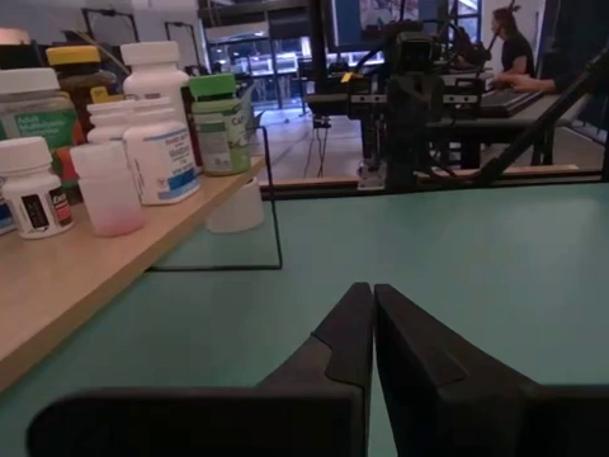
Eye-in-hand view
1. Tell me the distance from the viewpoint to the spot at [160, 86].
roughly 392mm
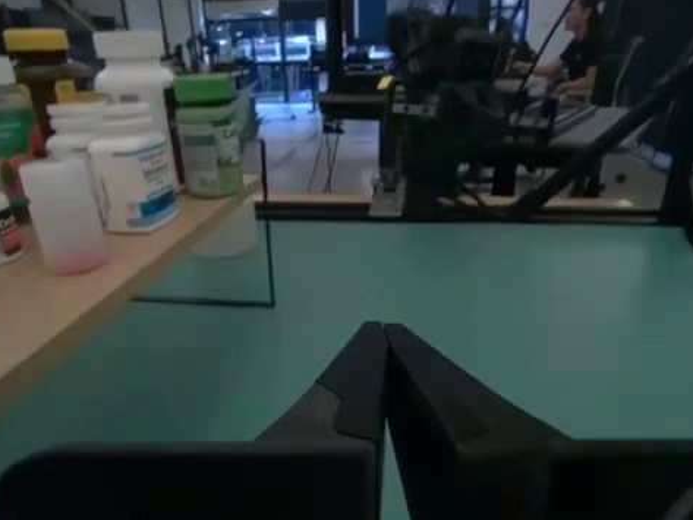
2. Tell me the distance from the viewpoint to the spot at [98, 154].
roughly 299mm
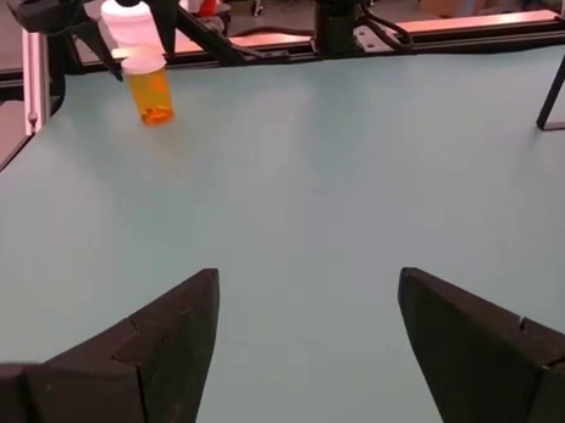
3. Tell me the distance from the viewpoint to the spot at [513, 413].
roughly 64mm
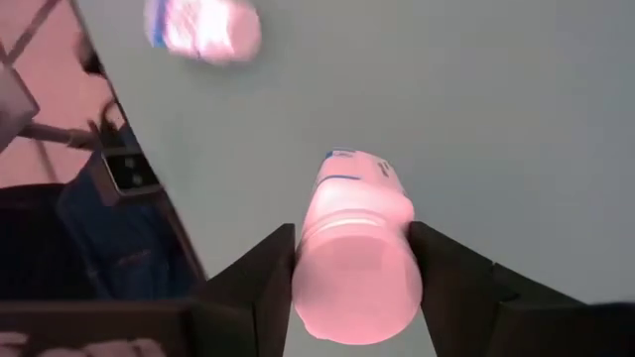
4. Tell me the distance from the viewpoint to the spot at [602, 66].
roughly 171mm
